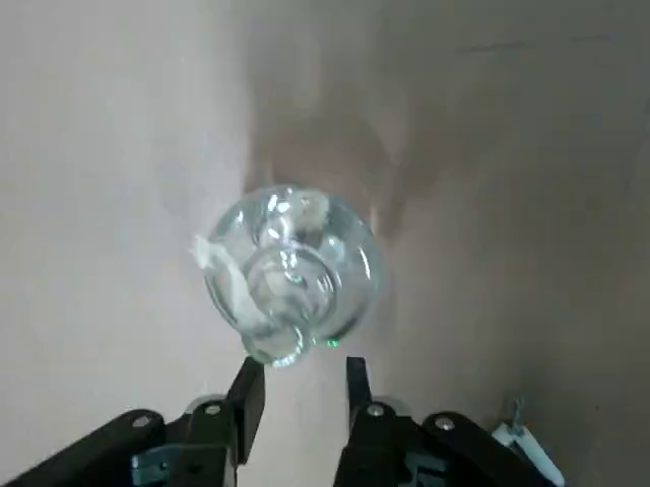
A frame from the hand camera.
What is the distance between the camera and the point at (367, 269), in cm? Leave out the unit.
16.4
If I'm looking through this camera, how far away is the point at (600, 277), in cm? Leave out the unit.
21.3
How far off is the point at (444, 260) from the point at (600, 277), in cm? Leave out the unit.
8.6
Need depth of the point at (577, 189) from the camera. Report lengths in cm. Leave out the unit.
19.4
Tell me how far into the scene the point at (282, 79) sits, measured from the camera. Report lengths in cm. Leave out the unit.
18.1
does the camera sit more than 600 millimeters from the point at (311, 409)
No
